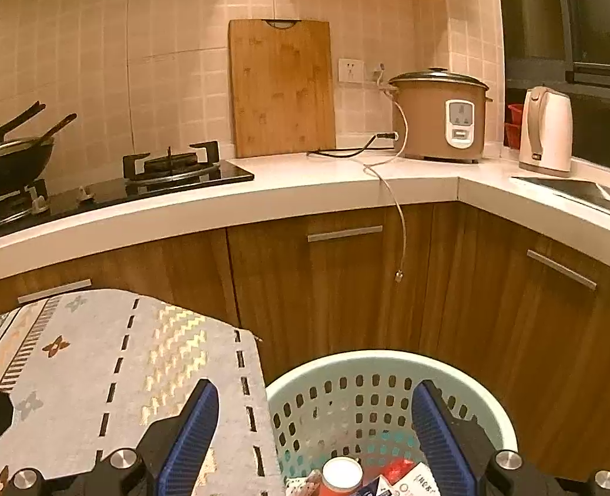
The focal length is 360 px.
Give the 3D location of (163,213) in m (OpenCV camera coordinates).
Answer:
(-0.206, -0.054, 0.500)

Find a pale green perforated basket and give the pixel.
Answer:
(484, 418)

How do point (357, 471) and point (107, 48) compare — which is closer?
point (357, 471)

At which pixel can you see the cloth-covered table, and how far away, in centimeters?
[96,382], 28.7 centimeters

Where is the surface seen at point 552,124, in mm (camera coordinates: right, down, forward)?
(636, -351, 749)

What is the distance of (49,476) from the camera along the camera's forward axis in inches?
7.19

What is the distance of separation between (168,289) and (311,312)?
260mm

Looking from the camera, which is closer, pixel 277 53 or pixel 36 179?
pixel 36 179

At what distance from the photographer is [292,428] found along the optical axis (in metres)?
0.39

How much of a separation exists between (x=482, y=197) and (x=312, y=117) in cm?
65.3

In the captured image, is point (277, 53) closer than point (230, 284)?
No

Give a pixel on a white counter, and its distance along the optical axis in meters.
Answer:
[349,180], 0.586 meters

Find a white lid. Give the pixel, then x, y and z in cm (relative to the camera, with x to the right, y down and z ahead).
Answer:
[341,473], at (4.5, 28.3, 39.1)

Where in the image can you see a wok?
(8,153)

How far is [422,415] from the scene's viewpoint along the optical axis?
10.1 cm

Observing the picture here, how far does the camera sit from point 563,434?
44.6cm

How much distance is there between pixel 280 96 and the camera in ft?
3.41

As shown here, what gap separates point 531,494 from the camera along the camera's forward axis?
54 mm

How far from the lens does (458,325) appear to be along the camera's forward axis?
0.73m

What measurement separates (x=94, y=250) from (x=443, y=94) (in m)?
0.81

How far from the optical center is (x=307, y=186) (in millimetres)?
564

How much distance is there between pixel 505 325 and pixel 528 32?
3.637 ft
